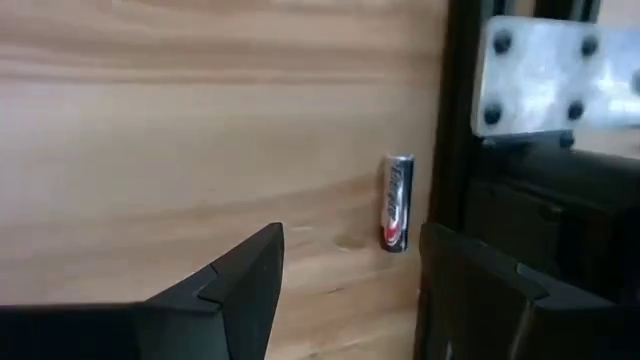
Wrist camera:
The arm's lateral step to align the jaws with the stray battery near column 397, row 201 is 25 millimetres right.
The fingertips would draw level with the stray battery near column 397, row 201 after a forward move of 56 millimetres.
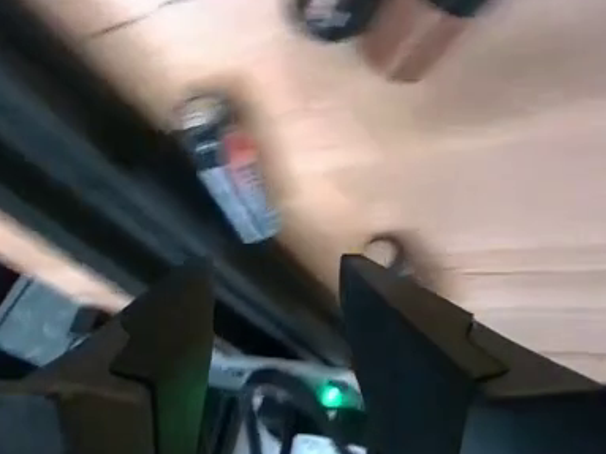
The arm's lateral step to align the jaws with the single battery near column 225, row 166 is 13 millimetres left.
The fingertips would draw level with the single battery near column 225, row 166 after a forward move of 22 millimetres.
